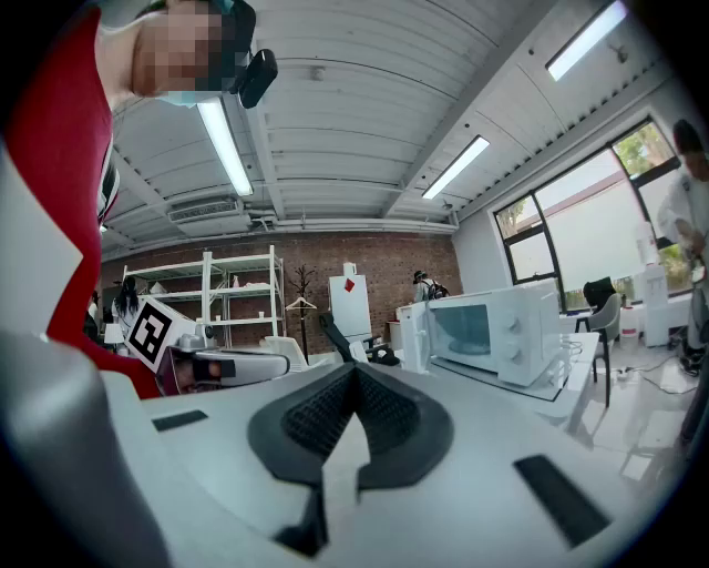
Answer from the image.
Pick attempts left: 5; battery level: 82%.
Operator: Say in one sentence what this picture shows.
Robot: It is a wide-angle view from a gripper in an indoor workspace with people, furniture and kitchen appliances.
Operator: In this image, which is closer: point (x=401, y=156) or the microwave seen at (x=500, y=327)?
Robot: the microwave seen at (x=500, y=327)
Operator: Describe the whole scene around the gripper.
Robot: The gripper's dark, textured jaws are in the foreground, and a person in red and white wearing a headset is close by on the left. Behind them is a bright room with a brick wall, white shelves, a coat rack and a white fridge. Large windows are on the right, and a few other people are in the background.
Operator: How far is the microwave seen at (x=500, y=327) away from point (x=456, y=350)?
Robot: approximately 0.9 ft
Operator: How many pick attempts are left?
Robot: There are 5 pick attempts left.
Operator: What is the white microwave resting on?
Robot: A white table.
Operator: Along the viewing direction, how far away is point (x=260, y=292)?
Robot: approximately 7.9 ft
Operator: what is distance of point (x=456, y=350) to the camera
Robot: approximately 1.9 ft
